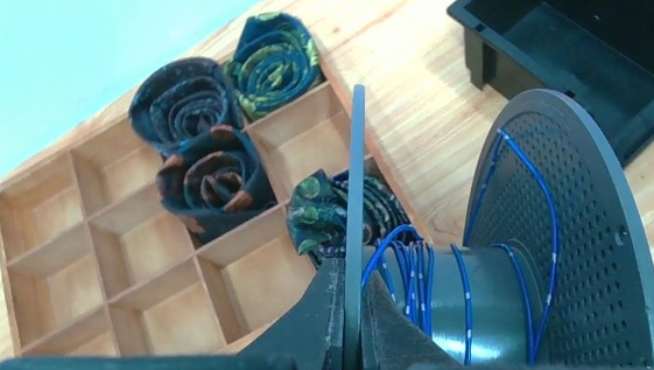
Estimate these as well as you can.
nearer the camera? the point at 540,291 or the point at 309,320
The point at 309,320
I'd like the distance from the camera to the point at 373,14. No need to be exact.
Approximately 528 mm
Could you figure out which of the point at 535,39 and the point at 503,168 is farther away?
The point at 535,39
